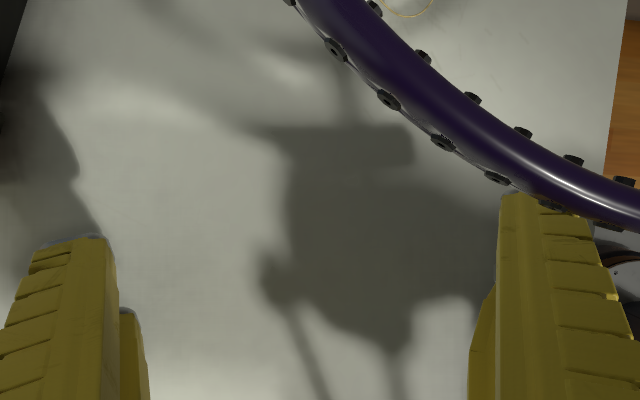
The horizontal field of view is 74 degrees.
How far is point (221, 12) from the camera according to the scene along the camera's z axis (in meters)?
0.164

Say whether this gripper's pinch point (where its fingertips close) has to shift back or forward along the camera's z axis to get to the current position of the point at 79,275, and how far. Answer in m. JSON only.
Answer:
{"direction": "back", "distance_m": 0.033}

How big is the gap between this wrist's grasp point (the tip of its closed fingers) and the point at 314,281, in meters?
0.039

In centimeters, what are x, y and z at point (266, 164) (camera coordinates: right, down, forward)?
(-2.2, -1.4, 17.3)

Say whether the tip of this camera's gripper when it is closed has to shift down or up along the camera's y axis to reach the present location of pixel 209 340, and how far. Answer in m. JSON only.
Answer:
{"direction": "down", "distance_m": 0.037}

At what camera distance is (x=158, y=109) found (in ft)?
0.544

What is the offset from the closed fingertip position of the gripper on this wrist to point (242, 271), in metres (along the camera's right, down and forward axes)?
(-0.029, 0.008, 0.032)

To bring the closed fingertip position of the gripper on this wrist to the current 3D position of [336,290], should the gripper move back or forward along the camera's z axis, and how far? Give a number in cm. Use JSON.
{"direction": "forward", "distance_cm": 3.8}

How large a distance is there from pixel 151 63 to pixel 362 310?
0.434ft

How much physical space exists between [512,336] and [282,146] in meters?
0.117

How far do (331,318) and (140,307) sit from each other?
79 mm

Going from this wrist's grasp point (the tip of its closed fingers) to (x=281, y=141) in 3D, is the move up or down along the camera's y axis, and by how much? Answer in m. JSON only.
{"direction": "up", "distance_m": 0.046}

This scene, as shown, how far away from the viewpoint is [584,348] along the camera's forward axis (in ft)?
0.240

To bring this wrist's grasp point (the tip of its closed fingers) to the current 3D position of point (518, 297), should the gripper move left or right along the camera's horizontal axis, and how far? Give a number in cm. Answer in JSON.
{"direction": "right", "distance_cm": 4.5}

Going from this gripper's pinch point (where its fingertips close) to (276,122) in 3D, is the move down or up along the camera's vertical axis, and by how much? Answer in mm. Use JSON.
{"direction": "up", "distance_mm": 53}

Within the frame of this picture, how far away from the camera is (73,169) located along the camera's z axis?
0.165 meters

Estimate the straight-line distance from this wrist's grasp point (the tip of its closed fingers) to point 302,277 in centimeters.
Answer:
3.8

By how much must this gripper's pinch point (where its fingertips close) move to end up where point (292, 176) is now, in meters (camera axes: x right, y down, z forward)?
(-0.008, -0.032, 0.030)

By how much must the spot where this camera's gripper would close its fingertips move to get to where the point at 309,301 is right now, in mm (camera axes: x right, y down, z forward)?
(-1, 21, 37)

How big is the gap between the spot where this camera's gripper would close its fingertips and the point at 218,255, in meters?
0.049
